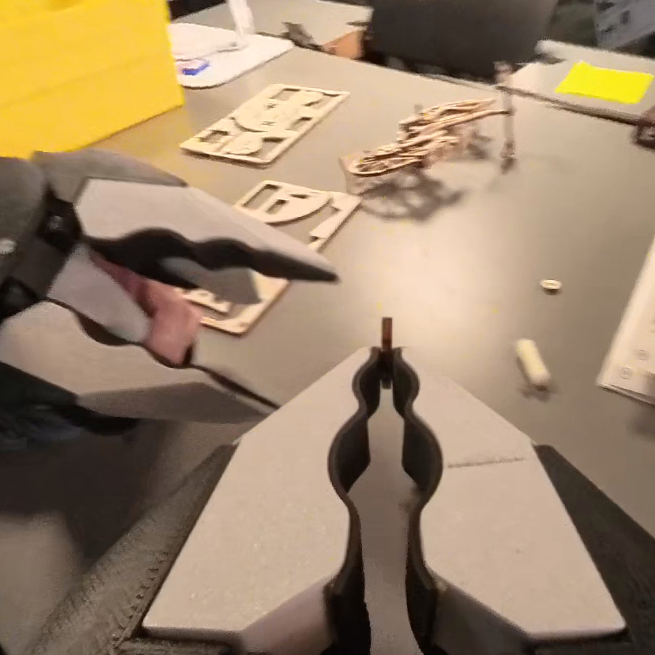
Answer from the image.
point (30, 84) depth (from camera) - 49 cm
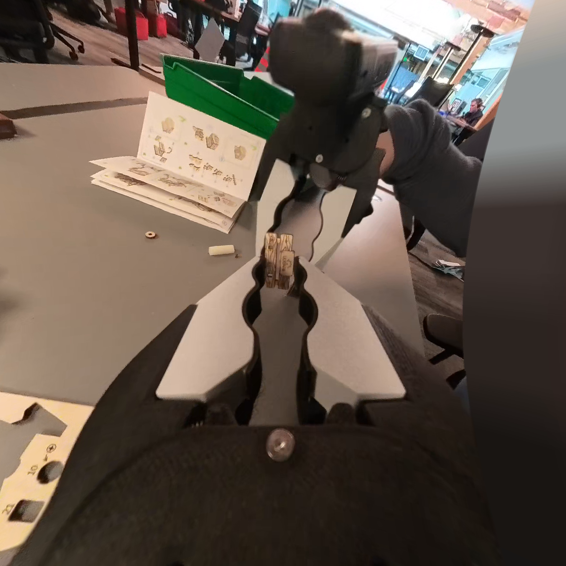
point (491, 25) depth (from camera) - 438 cm
